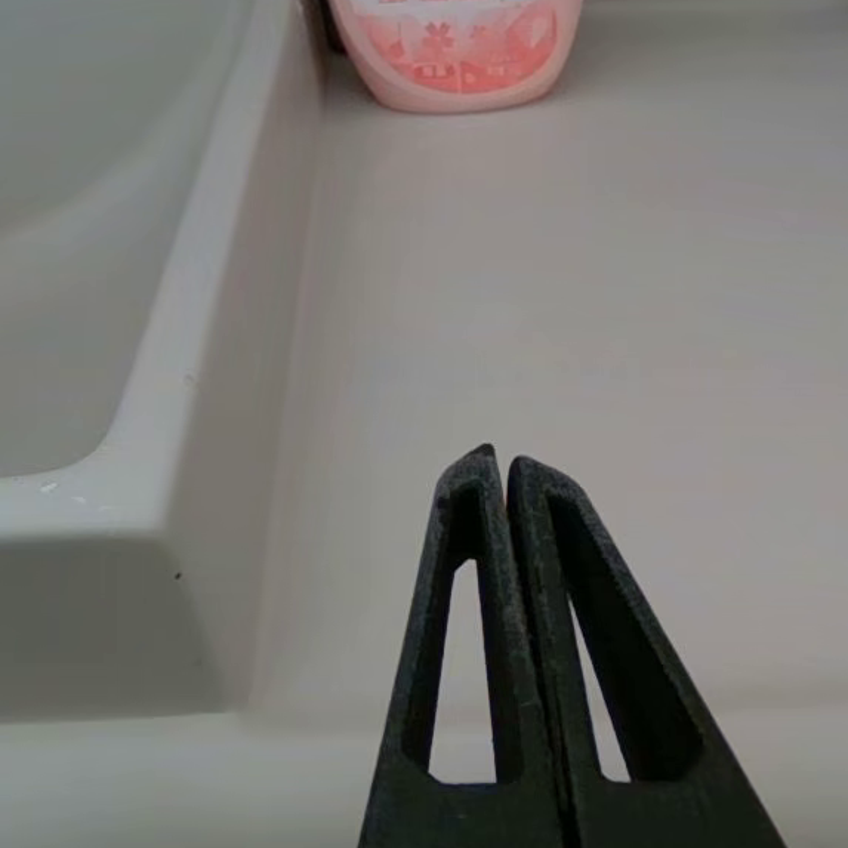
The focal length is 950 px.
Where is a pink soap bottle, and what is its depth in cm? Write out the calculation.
Pixel: (460, 51)
Edges: (348, 51), (569, 51)
Size in pixels = 569 - 348 = 221 px
Physical size: about 9.2 cm
Distance = focal length * physical size / size in pixels = 950 * 9.2 / 221 = 39.5 cm
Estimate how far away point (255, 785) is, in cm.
18.7
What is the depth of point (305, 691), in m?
0.21
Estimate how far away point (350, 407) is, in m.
0.28
